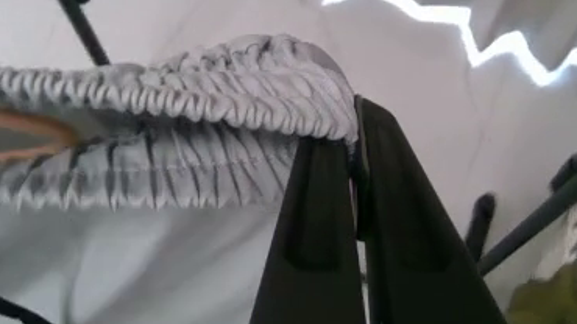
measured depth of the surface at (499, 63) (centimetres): 122.5
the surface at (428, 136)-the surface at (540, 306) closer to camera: surface at (540, 306)
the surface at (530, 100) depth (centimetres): 117.5
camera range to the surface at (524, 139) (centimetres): 113.2
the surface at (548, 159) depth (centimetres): 110.5
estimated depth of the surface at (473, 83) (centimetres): 120.1
